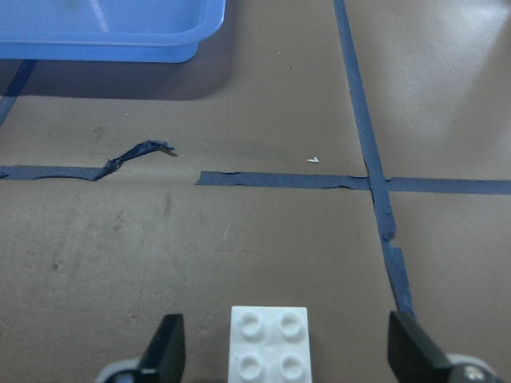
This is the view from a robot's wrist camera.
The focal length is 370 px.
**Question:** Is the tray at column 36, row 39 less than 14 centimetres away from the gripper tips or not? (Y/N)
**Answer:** N

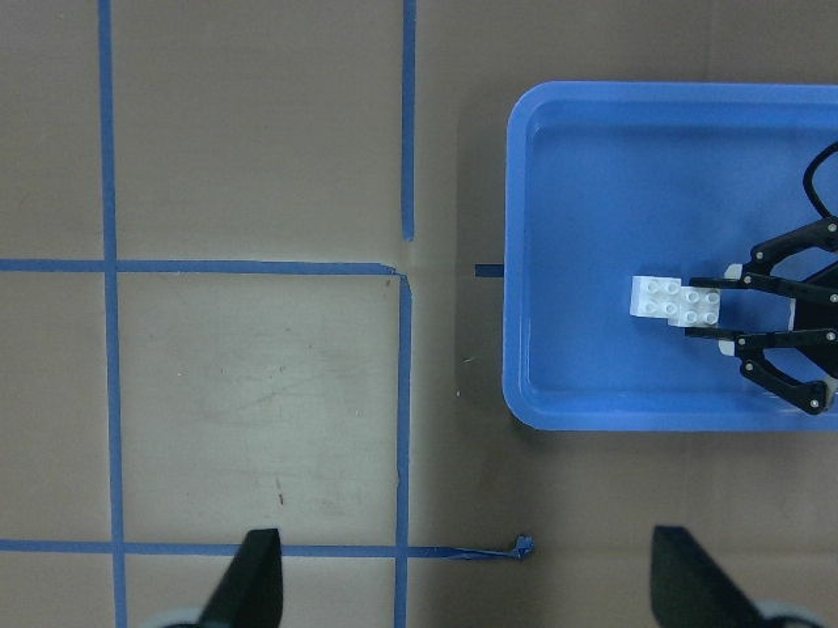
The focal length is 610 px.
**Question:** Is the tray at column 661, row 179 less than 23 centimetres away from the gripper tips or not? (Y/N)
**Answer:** N

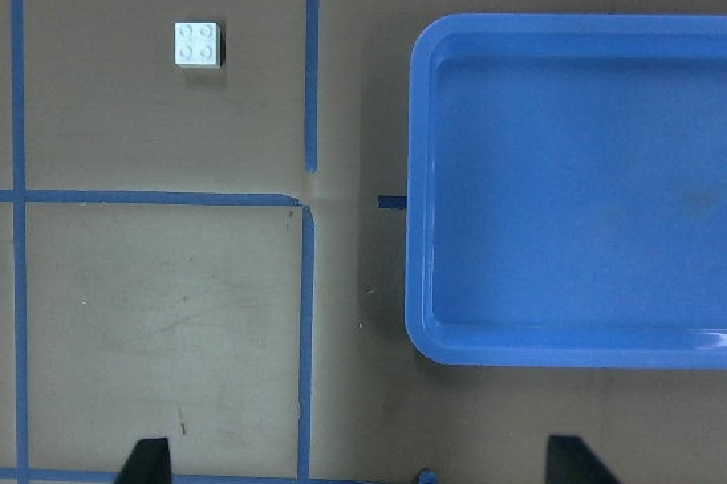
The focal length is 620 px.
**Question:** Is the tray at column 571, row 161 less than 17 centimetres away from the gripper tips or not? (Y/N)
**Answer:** N

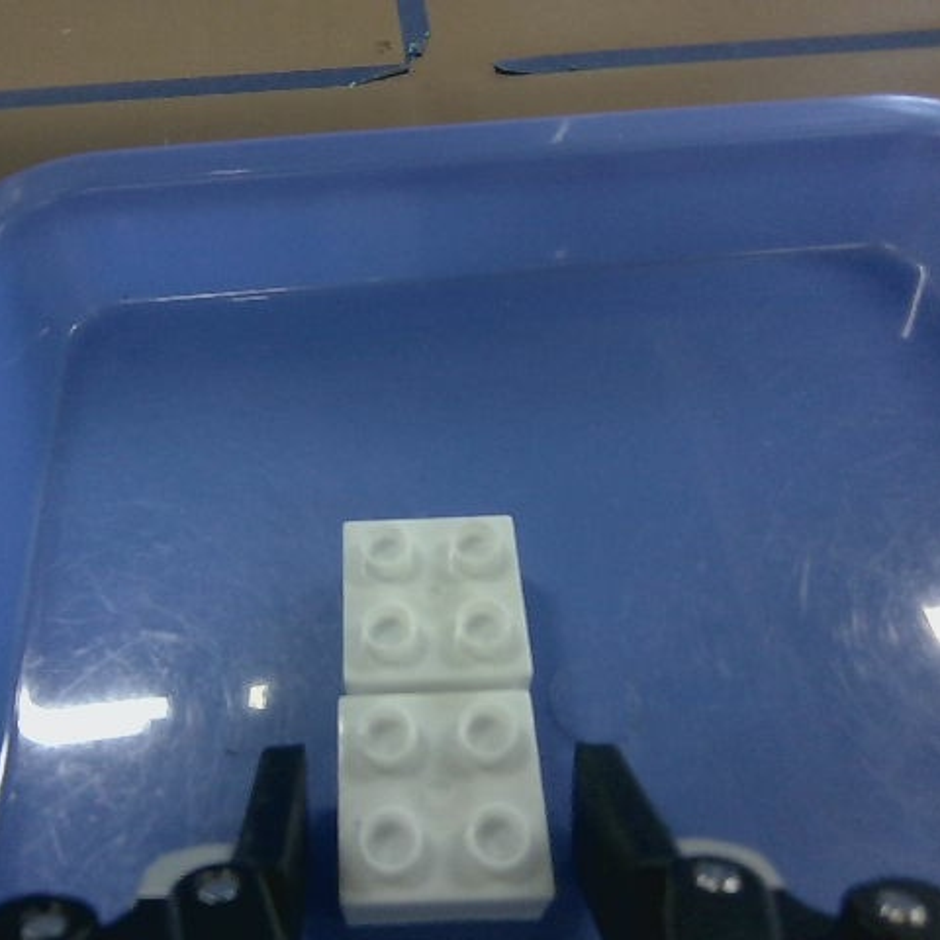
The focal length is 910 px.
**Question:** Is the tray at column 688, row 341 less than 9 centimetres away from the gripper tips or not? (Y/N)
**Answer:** N

